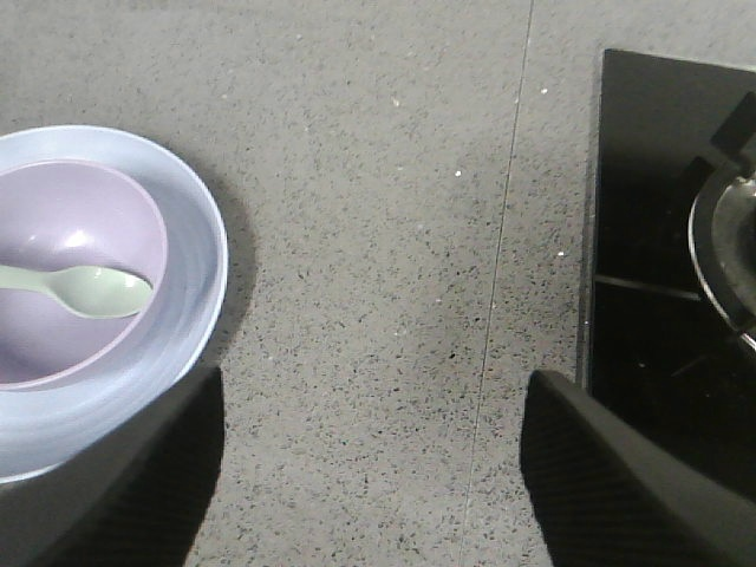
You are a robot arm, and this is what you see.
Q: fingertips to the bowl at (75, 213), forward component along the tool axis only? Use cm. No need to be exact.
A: roughly 26 cm
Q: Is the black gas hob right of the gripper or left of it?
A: right
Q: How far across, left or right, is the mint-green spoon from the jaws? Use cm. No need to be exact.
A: left: 17 cm
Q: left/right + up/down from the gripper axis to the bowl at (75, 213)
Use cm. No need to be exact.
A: left: 19 cm, then down: 3 cm
